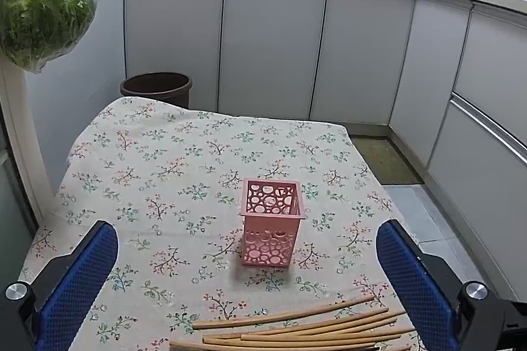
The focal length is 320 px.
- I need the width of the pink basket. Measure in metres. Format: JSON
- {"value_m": 0.067}
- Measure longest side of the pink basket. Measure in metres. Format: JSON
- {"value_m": 0.119}
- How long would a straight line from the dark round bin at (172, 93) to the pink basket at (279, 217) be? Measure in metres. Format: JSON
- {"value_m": 0.729}
